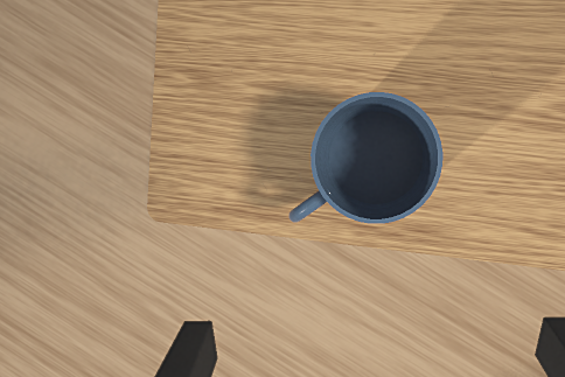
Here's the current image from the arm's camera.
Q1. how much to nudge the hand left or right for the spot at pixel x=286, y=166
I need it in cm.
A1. 5 centimetres to the left.

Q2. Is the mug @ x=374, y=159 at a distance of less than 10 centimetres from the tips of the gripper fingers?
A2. No.

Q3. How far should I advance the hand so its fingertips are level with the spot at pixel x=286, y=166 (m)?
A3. 0.27 metres.

